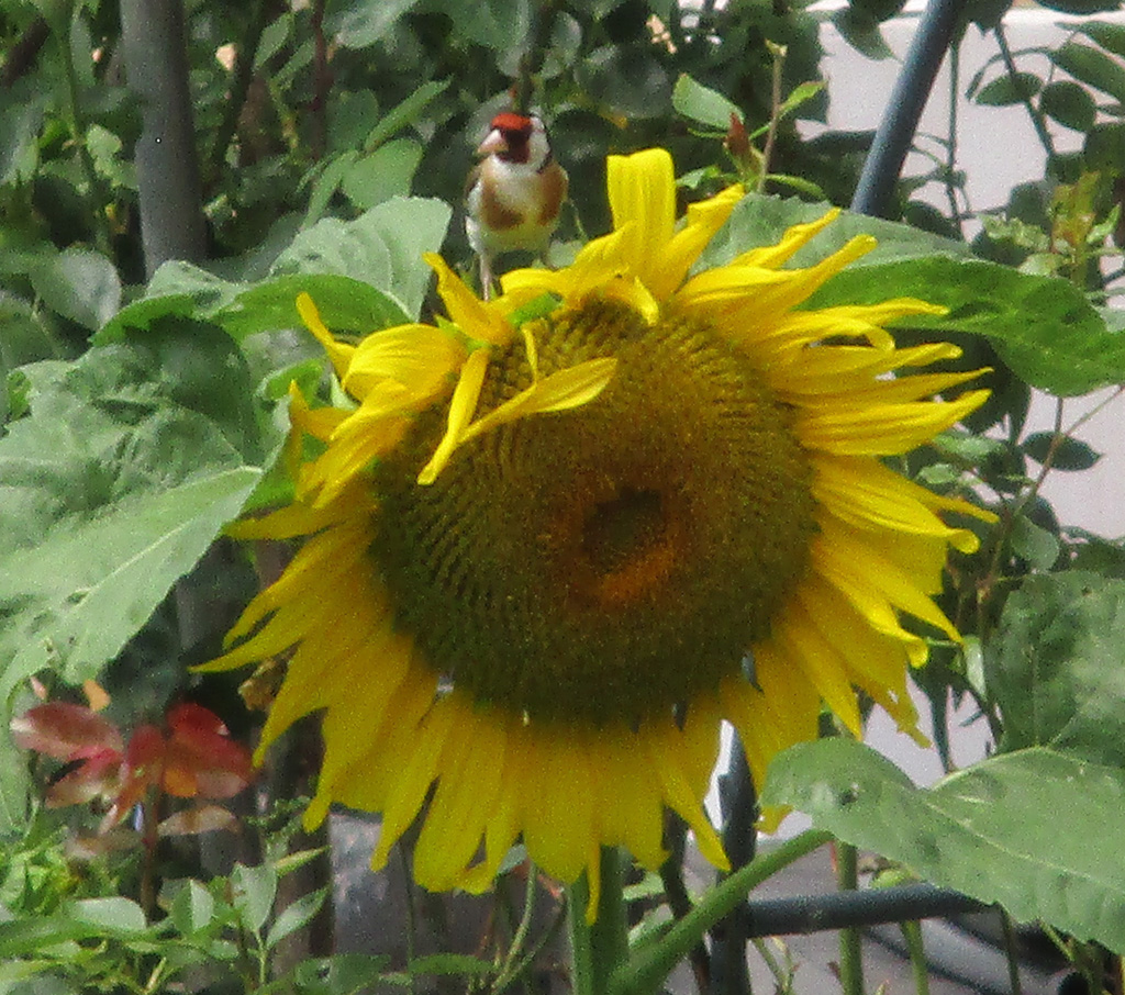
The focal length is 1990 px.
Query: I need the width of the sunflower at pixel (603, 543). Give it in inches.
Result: approximately 13.5 in
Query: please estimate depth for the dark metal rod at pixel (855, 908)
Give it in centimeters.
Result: approximately 89.2 cm
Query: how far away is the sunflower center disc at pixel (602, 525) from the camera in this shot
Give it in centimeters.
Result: approximately 83.2 cm
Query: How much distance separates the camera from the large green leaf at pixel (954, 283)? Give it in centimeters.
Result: approximately 79.8 cm
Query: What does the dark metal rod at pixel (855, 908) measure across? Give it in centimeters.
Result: approximately 1.4 cm
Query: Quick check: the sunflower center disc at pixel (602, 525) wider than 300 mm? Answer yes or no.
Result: no
